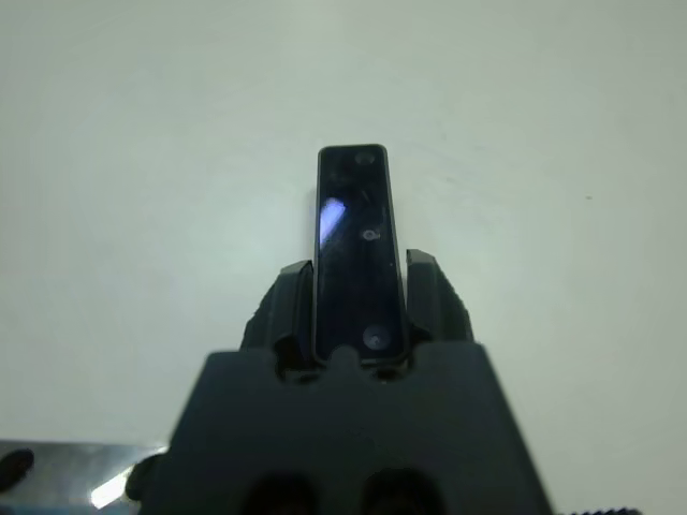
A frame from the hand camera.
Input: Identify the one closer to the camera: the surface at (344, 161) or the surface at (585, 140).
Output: surface at (344, 161)
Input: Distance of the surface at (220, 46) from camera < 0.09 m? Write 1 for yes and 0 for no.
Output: 0
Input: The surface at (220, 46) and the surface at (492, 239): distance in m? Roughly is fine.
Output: 0.21
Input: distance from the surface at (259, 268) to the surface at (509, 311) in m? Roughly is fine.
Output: 0.10
